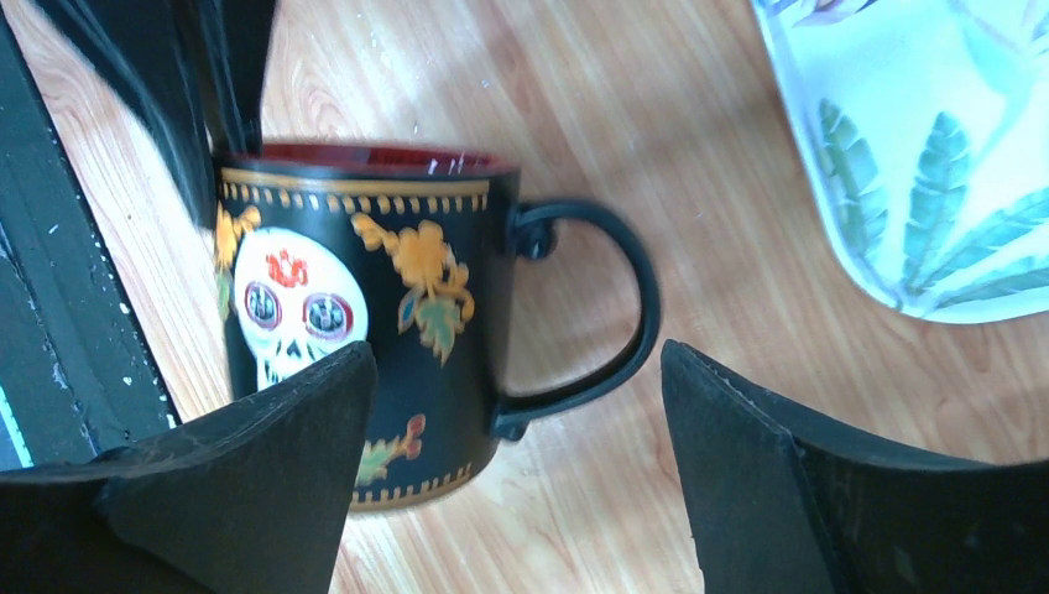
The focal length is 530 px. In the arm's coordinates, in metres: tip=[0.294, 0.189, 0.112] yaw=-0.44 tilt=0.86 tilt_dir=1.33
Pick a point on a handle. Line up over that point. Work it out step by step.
Handle: at (511, 413)
Where the gripper would land: (557, 324)
Gap right in the picture ≈ -0.008 m
Gap up in the picture ≈ -0.028 m
Picture right, in the arm's axes = (cos(yaw), sin(yaw)) = (cos(-0.44), sin(-0.44)) = (0.905, -0.426)
Picture up, in the arm's axes = (-sin(yaw), cos(yaw)) = (0.426, 0.905)
Move = gap right * picture right + gap up * picture up = -0.008 * (0.905, -0.426) + (-0.028) * (0.426, 0.905) = (-0.019, -0.022) m
New position = tip + move = (0.294, 0.189) + (-0.019, -0.022) = (0.275, 0.167) m
Length of the move = sqrt((-0.019)^2 + (-0.022)^2) = 0.029 m
Lined up to begin with (within 0.02 m)? 0.029 >= 0.02, so no
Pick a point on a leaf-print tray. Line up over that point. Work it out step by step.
Leaf-print tray: at (912, 77)
Where the gripper would land: (557, 324)
Gap right in the picture ≈ 0.137 m
Gap up in the picture ≈ 0.096 m
Picture right, in the arm's axes = (cos(yaw), sin(yaw)) = (cos(-0.44), sin(-0.44)) = (0.905, -0.426)
Picture up, in the arm's axes = (-sin(yaw), cos(yaw)) = (0.426, 0.905)
Move = gap right * picture right + gap up * picture up = 0.137 * (0.905, -0.426) + 0.096 * (0.426, 0.905) = (0.165, 0.029) m
New position = tip + move = (0.294, 0.189) + (0.165, 0.029) = (0.459, 0.218) m
Length of the move = sqrt(0.165^2 + 0.029^2) = 0.168 m
Lined up to begin with (within 0.02 m)? 0.168 >= 0.02, so no
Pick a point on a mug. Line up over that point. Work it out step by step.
Mug: at (372, 235)
Where the gripper would land: (557, 324)
Gap right in the picture ≈ -0.031 m
Gap up in the picture ≈ 0.034 m
Picture right, in the arm's axes = (cos(yaw), sin(yaw)) = (cos(-0.44), sin(-0.44)) = (0.905, -0.426)
Picture up, in the arm's axes = (-sin(yaw), cos(yaw)) = (0.426, 0.905)
Move = gap right * picture right + gap up * picture up = -0.031 * (0.905, -0.426) + 0.034 * (0.426, 0.905) = (-0.014, 0.044) m
New position = tip + move = (0.294, 0.189) + (-0.014, 0.044) = (0.280, 0.233) m
Length of the move = sqrt((-0.014)^2 + 0.044^2) = 0.046 m
Lined up to begin with (within 0.02 m)? 0.046 >= 0.02, so no
